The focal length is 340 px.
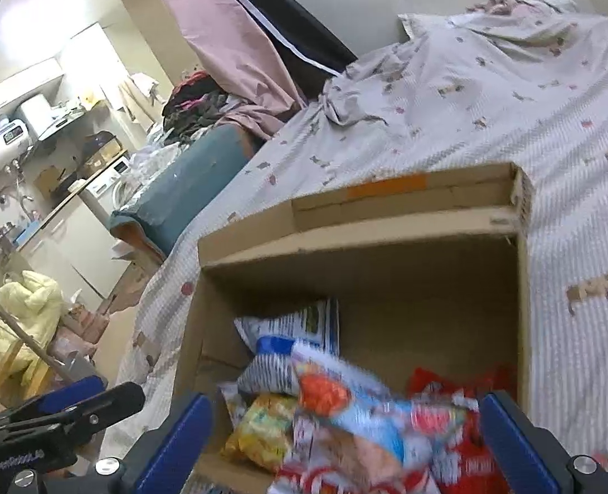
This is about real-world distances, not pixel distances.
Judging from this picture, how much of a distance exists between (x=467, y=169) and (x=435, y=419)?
0.899ft

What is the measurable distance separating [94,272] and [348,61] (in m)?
2.285

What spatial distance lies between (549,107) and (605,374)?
55.0cm

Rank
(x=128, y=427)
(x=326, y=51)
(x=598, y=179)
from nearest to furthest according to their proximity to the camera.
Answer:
(x=598, y=179), (x=128, y=427), (x=326, y=51)

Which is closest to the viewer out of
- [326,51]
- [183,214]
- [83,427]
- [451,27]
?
[83,427]

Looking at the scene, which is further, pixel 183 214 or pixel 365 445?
pixel 183 214

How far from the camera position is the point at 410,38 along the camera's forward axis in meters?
1.176

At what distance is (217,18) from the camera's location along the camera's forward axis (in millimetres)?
1020

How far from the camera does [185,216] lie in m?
0.647

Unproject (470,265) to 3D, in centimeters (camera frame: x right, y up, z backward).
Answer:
(11.4, -1.0, -21.7)

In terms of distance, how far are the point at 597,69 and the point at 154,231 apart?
1047 millimetres

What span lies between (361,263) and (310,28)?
49.13 inches

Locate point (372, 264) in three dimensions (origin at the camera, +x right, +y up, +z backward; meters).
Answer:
(0.050, -0.012, -0.250)

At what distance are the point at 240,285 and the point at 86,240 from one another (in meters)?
2.587

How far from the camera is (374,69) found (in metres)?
1.085

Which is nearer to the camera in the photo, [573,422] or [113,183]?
[573,422]

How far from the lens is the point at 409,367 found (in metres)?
0.268

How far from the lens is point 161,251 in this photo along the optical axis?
1.947ft

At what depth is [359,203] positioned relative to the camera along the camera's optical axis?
1.363 feet

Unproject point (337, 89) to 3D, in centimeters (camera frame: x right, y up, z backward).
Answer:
(10.2, 55.8, -111.7)

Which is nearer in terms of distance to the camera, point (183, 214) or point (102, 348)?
point (183, 214)

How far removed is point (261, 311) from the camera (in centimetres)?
37.9

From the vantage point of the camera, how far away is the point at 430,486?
156 mm
